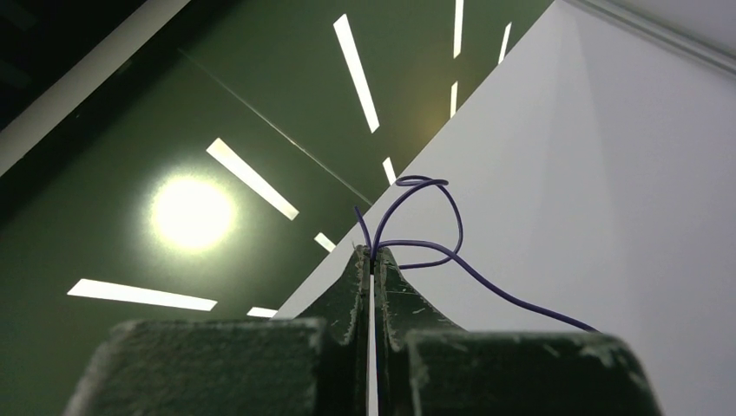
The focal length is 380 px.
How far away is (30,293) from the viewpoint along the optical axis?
1.239 meters

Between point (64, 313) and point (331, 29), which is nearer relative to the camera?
point (64, 313)

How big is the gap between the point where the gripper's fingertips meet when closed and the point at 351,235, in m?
0.608

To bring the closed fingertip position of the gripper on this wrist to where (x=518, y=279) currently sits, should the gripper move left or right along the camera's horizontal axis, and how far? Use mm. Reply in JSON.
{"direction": "right", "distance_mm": 266}

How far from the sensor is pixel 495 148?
30.05 inches

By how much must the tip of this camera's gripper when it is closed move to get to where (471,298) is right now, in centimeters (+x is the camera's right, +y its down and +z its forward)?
(18.0, 14.8, 54.2)

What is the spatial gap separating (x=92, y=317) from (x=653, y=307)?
1.656m

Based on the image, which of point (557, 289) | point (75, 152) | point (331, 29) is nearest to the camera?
point (557, 289)

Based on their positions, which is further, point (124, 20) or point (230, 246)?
point (230, 246)

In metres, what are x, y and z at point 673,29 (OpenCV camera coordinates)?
(0.609, -0.363, 0.754)

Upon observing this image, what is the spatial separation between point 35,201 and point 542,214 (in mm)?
1474

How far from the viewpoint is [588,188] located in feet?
2.340

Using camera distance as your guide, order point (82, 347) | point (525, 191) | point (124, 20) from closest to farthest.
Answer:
1. point (525, 191)
2. point (124, 20)
3. point (82, 347)

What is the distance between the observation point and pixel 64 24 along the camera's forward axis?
1151mm

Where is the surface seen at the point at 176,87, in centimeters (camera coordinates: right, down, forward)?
(-67.5, -41.3, 127.0)

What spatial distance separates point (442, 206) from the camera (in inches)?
29.20

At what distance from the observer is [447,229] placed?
2.389 feet

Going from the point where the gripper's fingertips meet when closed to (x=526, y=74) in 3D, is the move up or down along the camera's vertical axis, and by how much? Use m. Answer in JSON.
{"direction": "up", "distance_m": 0.304}

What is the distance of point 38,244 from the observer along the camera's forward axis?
3.971ft

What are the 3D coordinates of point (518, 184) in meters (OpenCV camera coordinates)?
(0.284, -0.047, 0.736)

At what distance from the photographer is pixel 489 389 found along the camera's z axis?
0.030m

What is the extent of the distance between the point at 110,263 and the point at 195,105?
2.082ft

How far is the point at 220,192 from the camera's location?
1497 mm

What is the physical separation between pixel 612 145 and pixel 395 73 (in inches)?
61.00

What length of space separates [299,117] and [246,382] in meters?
1.724

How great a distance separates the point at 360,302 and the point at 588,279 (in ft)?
2.313

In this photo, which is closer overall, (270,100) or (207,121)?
(207,121)
